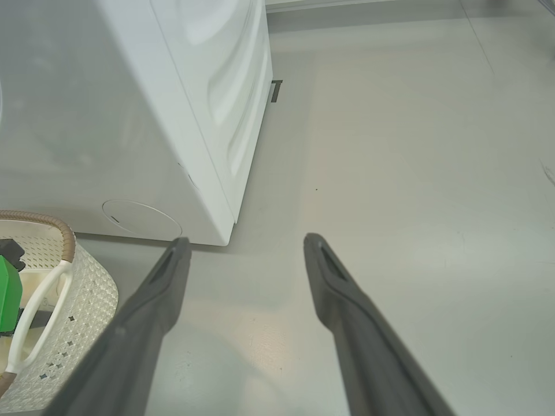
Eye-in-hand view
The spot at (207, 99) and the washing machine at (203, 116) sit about 21 mm from each other.
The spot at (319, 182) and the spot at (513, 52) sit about 493 mm from each other.
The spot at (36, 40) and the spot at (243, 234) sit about 325 mm from each other.
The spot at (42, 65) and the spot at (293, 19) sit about 666 mm from each other.
